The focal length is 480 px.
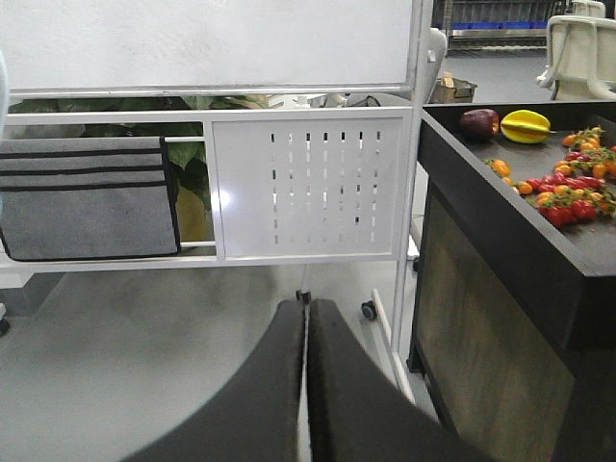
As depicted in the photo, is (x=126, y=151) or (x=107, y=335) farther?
(x=107, y=335)

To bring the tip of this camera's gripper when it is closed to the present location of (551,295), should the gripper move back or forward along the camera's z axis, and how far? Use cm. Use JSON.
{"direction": "forward", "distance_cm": 45.6}

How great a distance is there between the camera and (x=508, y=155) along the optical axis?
41.03 inches

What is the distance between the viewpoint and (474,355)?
0.933 meters

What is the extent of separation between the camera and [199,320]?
64.85 inches

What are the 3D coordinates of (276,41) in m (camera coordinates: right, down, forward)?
(-0.061, -0.360, 0.987)

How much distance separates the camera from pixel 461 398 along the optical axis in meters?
1.020

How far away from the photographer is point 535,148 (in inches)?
42.64

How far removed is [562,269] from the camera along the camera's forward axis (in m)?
0.553

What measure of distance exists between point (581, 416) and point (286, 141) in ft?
2.440

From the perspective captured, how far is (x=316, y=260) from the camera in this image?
1.215m

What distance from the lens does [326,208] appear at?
45.42 inches

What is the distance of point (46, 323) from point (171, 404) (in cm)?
62.0

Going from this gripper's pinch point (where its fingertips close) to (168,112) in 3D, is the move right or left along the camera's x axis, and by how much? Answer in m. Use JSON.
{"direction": "left", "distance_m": 0.290}

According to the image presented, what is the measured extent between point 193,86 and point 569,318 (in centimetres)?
81.1

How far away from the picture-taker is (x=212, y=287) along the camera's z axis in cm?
182.9

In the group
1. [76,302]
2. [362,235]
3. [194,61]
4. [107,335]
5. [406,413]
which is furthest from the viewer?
[76,302]

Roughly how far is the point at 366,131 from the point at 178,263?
0.556 metres

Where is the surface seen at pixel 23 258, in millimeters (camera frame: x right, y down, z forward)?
(-683, 103, 1160)

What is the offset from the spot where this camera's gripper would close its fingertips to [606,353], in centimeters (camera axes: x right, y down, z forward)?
(35.7, 13.4, 44.7)

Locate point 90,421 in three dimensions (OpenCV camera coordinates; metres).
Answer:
(-0.566, 0.541, 1.262)

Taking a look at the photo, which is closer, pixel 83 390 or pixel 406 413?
pixel 406 413

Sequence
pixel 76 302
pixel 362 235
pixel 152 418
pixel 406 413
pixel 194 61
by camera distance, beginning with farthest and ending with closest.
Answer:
pixel 76 302, pixel 152 418, pixel 362 235, pixel 194 61, pixel 406 413

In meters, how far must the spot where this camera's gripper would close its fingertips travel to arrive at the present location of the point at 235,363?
1.415

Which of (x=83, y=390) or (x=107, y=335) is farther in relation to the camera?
(x=107, y=335)

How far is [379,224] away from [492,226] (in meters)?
0.453

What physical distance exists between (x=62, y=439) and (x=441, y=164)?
1.140 metres
